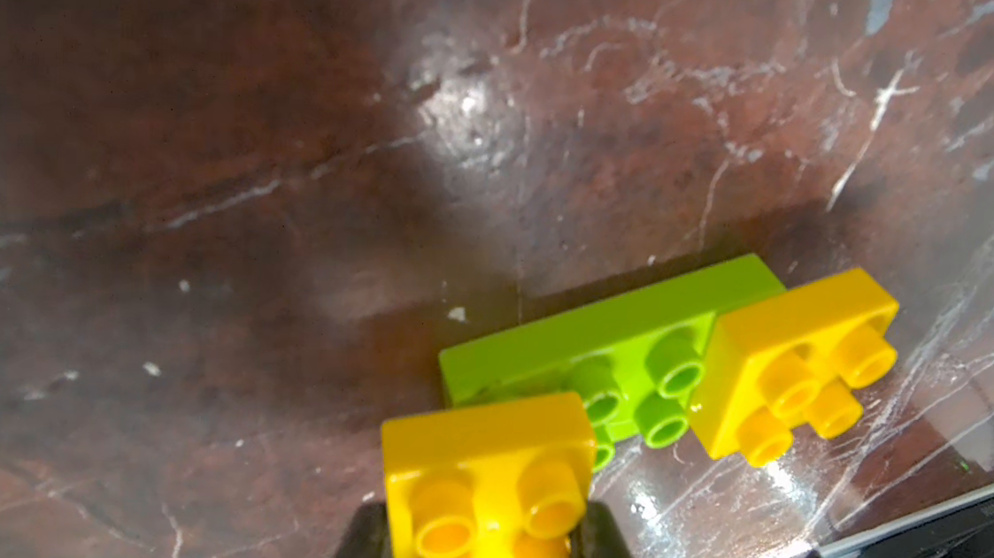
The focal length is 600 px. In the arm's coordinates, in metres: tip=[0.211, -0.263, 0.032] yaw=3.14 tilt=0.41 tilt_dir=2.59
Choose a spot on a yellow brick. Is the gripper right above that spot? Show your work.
Yellow brick: pixel (489, 487)
Spot straight below the gripper: (444, 410)
Gap right in the picture ≈ 0.000 m
Gap up in the picture ≈ 0.015 m (as if seen from straight overhead; perspective puts the point's pixel below the landing spot)
Picture right, in the arm's axes = (cos(yaw), sin(yaw)) = (cos(3.14), sin(3.14)) = (-1.000, 0.002)
Picture up, in the arm's axes = (-sin(yaw), cos(yaw)) = (-0.002, -1.000)
Move = gap right × picture right + gap up × picture up = 0.000 × (-1.000, 0.002) + 0.015 × (-0.002, -1.000) = (0.000, -0.015) m
New position = tip + move = (0.211, -0.263) + (0.000, -0.015) = (0.211, -0.278) m
Length of the move = √(0.000² + (-0.015)²) = 0.015 m
Lined up (within 0.02 m)? 0.015 < 0.02, so yes
